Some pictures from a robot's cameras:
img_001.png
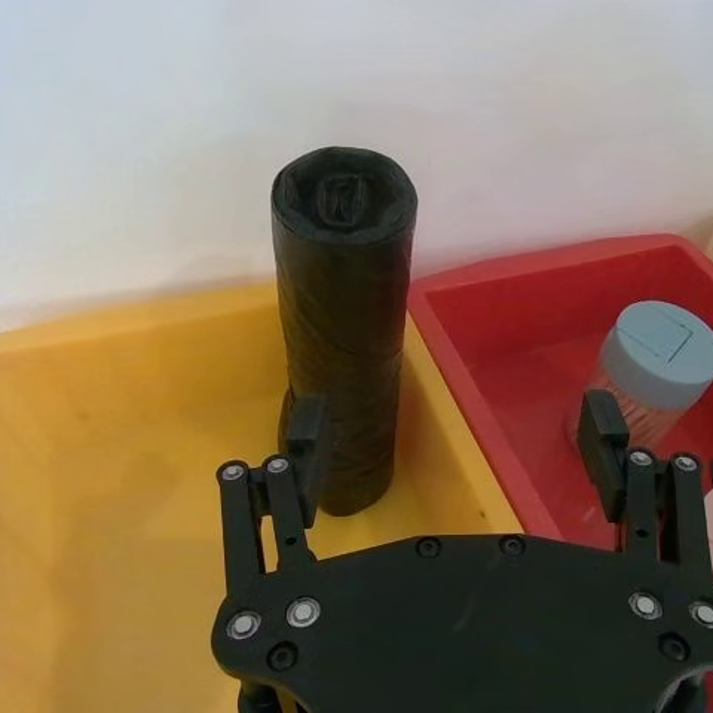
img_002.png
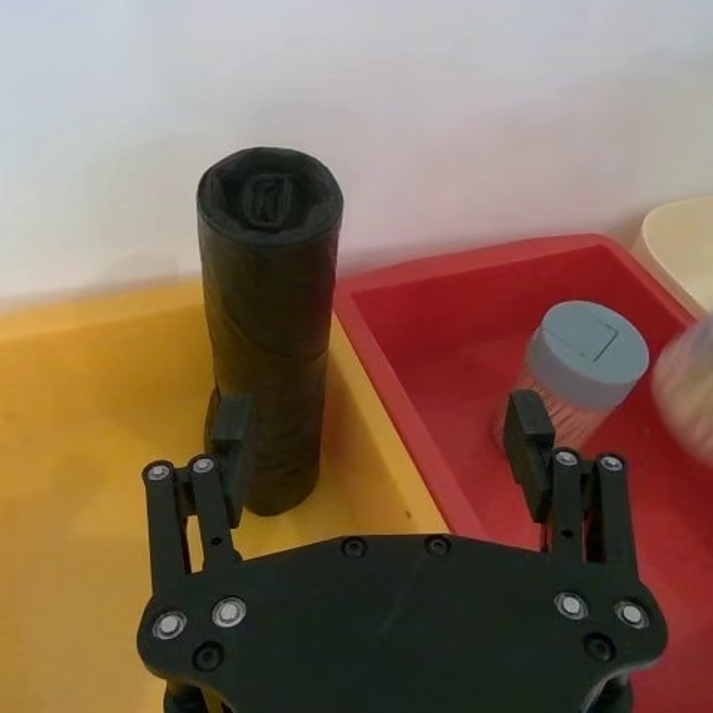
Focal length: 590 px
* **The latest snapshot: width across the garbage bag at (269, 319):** 4.1 cm
